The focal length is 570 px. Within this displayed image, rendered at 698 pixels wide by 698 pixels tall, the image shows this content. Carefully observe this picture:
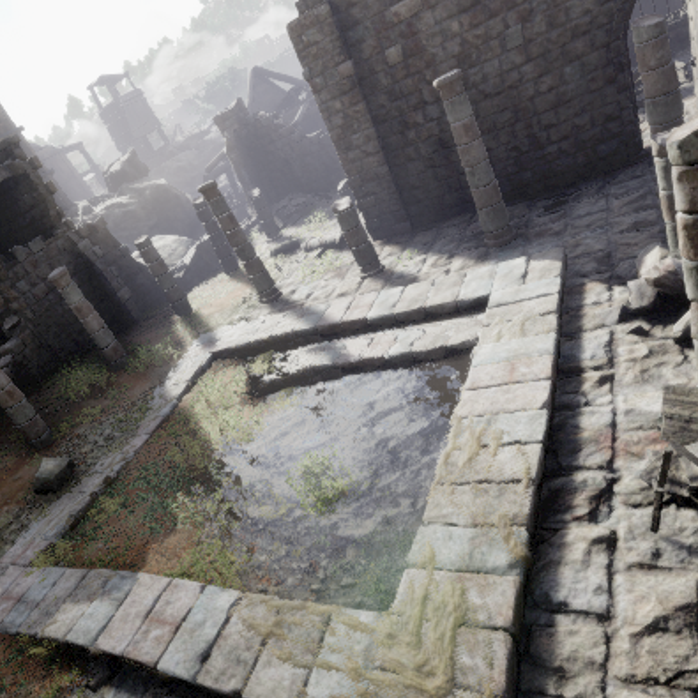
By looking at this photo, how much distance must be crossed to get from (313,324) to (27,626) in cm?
852

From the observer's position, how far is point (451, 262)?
14477mm

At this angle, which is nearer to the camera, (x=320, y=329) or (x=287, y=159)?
(x=320, y=329)

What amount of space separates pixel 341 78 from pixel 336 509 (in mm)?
11919

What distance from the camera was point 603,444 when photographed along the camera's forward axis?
24.6 feet

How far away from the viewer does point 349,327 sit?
43.4ft

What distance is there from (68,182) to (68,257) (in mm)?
35829

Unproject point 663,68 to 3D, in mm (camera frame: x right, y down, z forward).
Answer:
(5581, -5079, 11477)

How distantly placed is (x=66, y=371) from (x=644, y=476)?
14.4m

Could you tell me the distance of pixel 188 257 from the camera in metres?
23.7

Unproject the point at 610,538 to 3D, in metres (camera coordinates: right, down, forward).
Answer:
(2.70, 2.01, 6.38)

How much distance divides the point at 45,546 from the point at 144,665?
4.84 metres

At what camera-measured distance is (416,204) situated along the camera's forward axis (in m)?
17.5

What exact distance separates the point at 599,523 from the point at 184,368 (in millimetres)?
11107

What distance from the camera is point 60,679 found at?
7103mm

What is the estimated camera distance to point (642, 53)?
1147 cm

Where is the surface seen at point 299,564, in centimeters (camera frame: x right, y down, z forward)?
(-74, 307, 789)

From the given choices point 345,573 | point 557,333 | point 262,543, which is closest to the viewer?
point 345,573

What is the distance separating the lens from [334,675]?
18.6 feet

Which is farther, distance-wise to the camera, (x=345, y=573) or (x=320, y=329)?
(x=320, y=329)

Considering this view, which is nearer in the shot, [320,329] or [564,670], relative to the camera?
[564,670]

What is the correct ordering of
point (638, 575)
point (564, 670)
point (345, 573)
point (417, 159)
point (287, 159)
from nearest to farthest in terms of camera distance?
1. point (564, 670)
2. point (638, 575)
3. point (345, 573)
4. point (417, 159)
5. point (287, 159)

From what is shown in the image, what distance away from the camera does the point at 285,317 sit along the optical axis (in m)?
14.9
